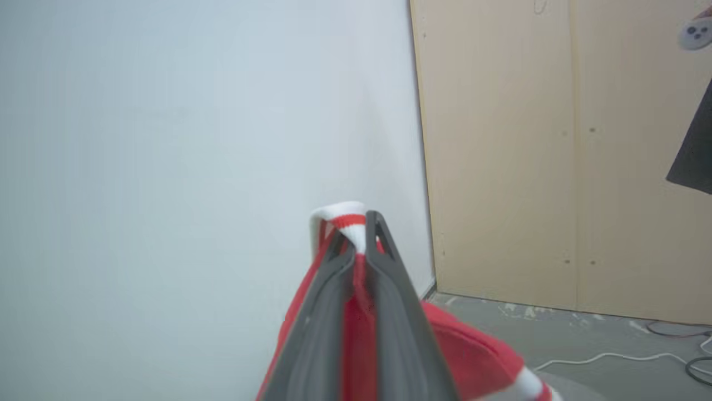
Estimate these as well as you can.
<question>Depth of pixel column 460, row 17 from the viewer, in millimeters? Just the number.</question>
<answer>971</answer>
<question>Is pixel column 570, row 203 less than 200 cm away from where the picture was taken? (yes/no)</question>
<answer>yes</answer>
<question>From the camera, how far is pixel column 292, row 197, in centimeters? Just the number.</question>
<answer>67.7</answer>
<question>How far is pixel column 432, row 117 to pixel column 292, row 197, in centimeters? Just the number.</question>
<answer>72.9</answer>
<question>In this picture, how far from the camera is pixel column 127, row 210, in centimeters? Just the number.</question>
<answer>41.2</answer>
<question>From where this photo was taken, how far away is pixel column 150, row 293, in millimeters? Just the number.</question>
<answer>434</answer>
